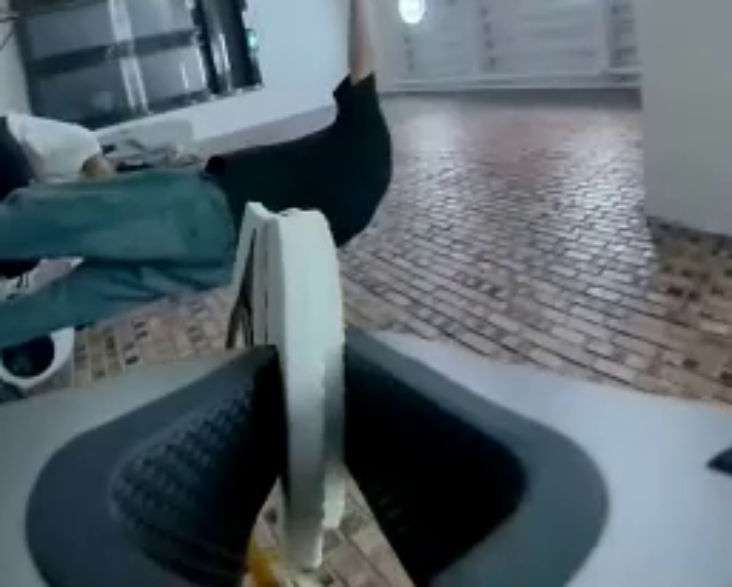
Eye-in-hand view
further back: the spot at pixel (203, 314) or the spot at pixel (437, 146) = The spot at pixel (437, 146)
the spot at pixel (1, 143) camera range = 4.5 feet
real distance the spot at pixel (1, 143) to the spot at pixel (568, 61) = 18.0 feet
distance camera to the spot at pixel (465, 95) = 16.5 feet
